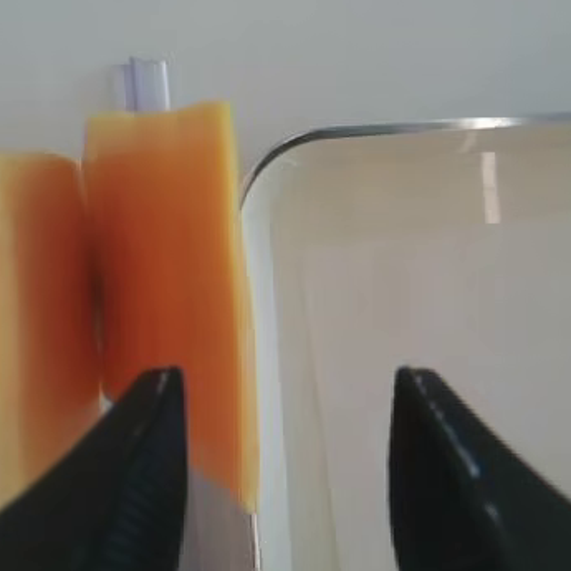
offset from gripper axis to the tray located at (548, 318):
right 8.1 cm; down 5.1 cm
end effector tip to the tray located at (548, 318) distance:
15.2 cm
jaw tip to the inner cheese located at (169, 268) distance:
6.8 cm
